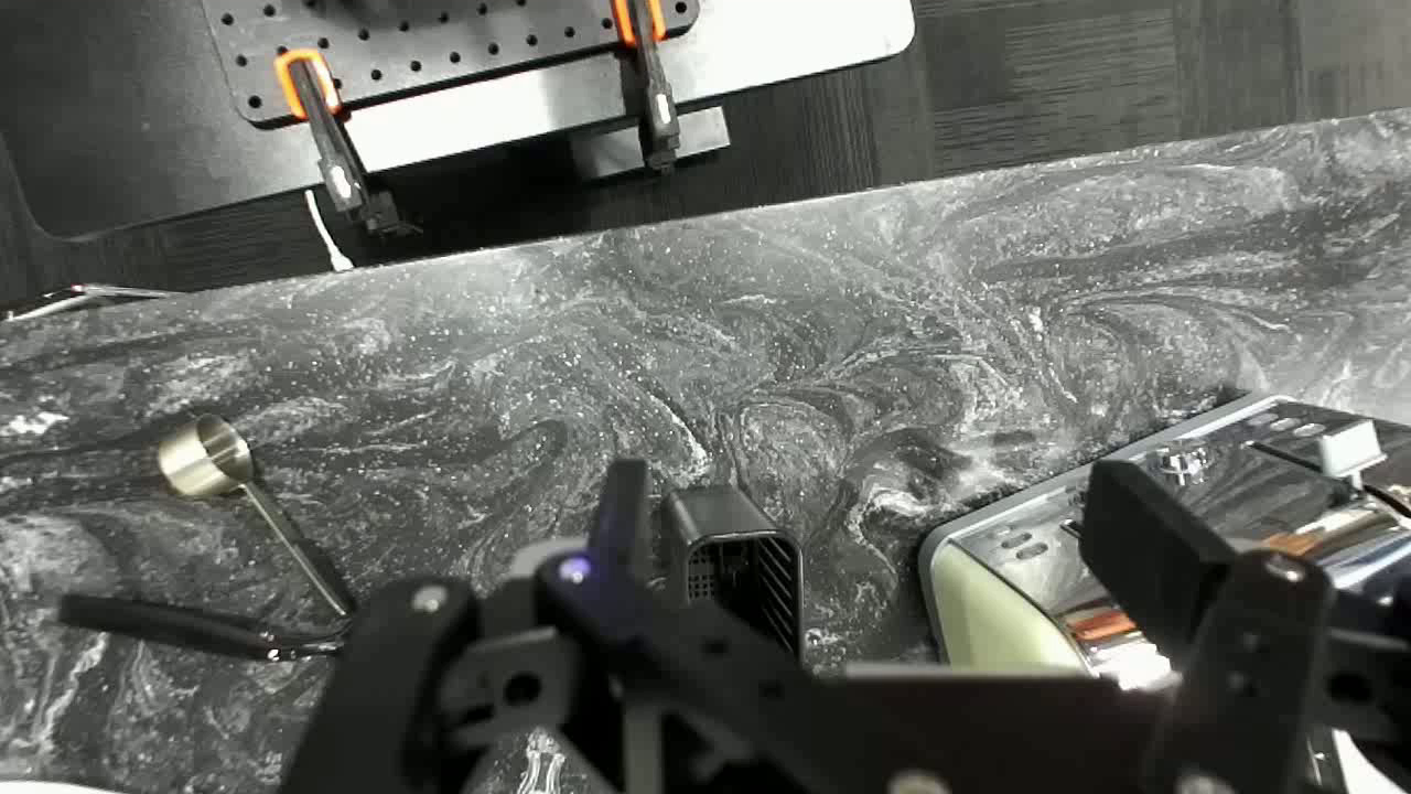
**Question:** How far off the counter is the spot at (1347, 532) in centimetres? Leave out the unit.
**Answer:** 14.3

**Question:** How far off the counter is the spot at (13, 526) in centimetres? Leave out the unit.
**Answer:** 0.0

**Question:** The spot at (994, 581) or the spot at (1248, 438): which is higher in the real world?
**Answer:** spot at (994, 581)

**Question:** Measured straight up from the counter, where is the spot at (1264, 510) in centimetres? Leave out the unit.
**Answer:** 10.9

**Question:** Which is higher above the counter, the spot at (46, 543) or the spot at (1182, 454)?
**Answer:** spot at (1182, 454)

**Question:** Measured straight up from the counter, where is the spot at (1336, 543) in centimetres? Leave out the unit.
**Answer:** 14.9

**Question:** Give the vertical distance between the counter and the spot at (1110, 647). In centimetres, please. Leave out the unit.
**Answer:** 15.7

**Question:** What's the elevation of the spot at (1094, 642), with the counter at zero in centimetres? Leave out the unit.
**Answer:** 15.2

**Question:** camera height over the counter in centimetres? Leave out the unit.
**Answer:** 49.7

